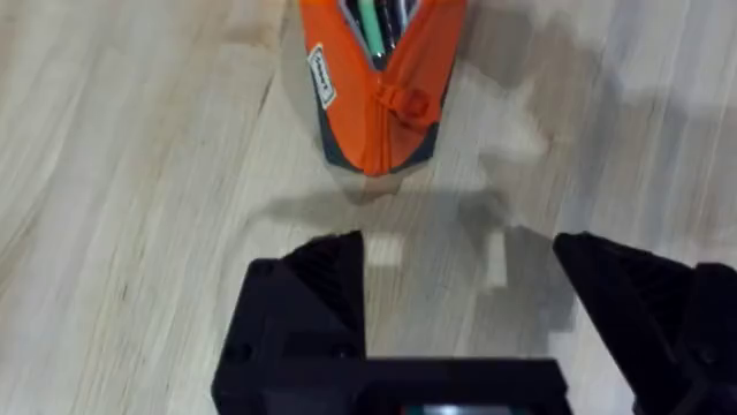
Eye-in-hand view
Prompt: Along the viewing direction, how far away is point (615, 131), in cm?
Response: 30.0 cm

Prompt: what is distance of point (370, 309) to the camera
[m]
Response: 0.294 m

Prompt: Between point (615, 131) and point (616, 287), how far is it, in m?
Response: 0.180 m

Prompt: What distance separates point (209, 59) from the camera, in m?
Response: 0.318 m

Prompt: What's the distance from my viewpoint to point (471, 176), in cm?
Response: 30.1 cm

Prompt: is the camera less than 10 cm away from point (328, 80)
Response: No

